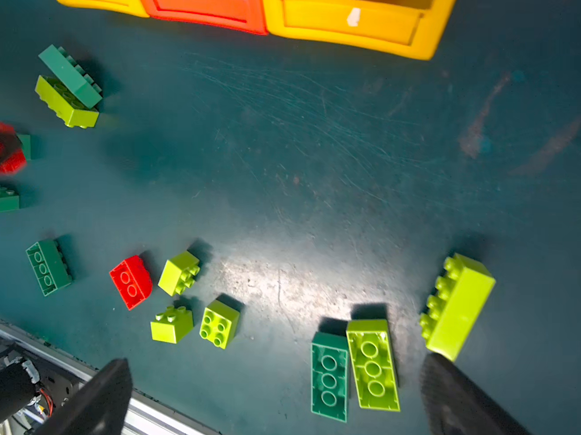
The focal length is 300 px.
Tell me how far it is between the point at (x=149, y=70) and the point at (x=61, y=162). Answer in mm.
174 mm

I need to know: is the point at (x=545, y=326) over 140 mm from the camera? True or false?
true

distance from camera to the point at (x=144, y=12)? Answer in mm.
247 mm

